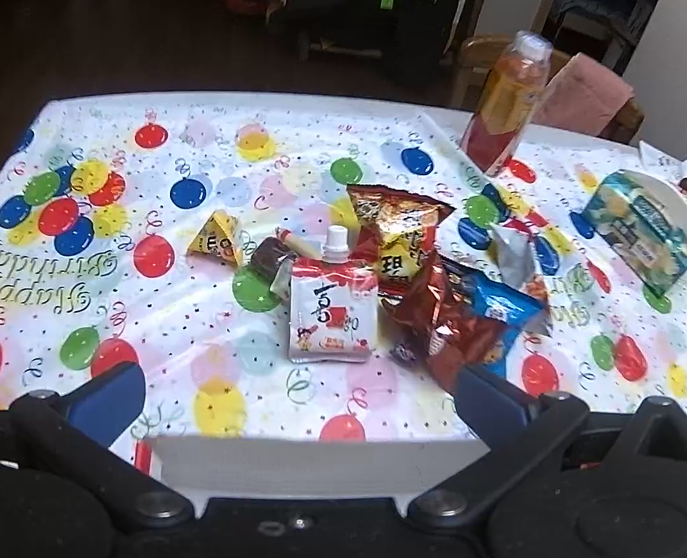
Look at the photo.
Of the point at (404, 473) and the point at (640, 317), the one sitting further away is the point at (640, 317).
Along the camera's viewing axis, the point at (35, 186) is 43.9 centimeters out.
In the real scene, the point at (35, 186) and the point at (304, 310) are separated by 33.8 centimeters, point to point.
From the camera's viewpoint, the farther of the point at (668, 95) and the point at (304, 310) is the point at (668, 95).
